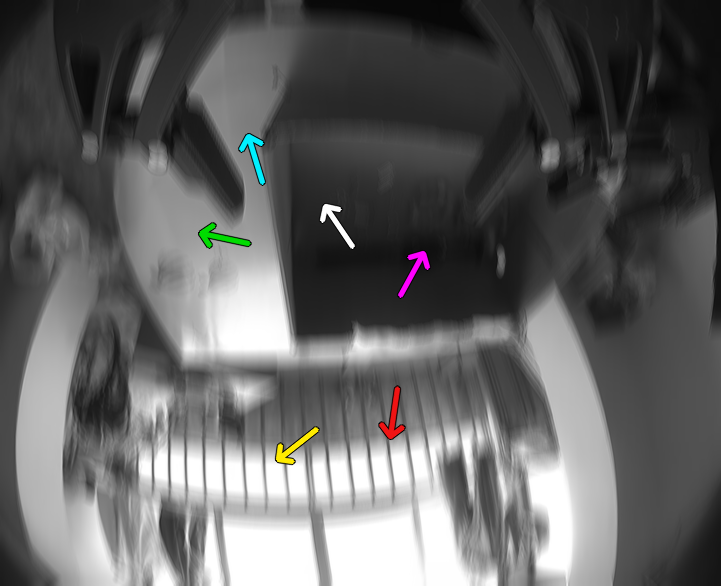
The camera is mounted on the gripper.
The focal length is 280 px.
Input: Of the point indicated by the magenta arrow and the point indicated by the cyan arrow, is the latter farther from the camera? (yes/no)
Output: no
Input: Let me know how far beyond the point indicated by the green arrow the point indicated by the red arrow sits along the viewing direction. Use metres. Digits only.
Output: 1.591
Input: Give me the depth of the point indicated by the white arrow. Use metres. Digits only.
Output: 0.290
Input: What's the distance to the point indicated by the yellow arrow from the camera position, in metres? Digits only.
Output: 1.654
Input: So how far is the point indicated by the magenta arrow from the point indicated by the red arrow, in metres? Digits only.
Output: 1.932
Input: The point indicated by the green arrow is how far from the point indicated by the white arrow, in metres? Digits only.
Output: 0.153
